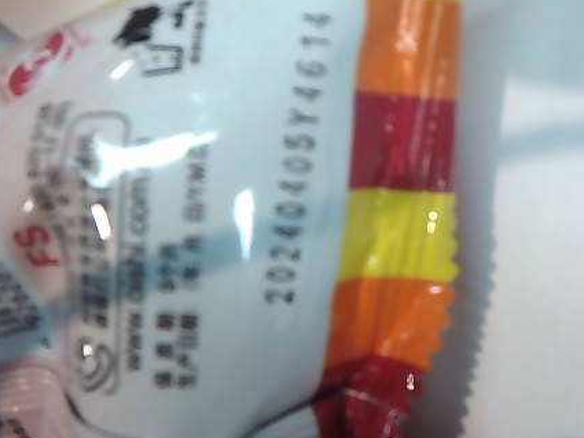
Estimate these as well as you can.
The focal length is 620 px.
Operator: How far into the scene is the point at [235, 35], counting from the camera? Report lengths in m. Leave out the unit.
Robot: 0.073
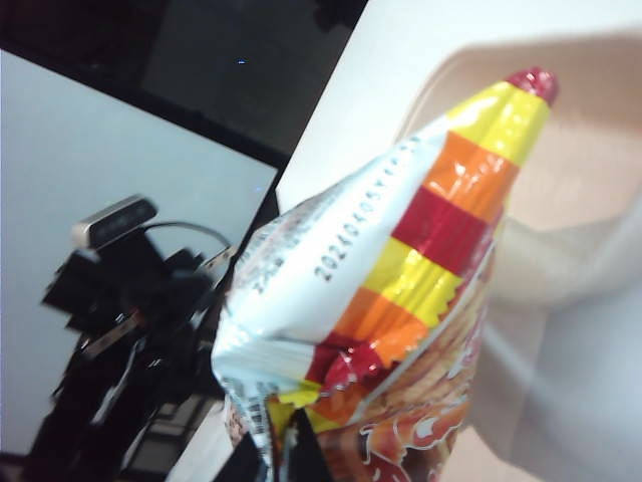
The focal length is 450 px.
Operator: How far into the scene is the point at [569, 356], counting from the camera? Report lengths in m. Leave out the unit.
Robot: 0.202
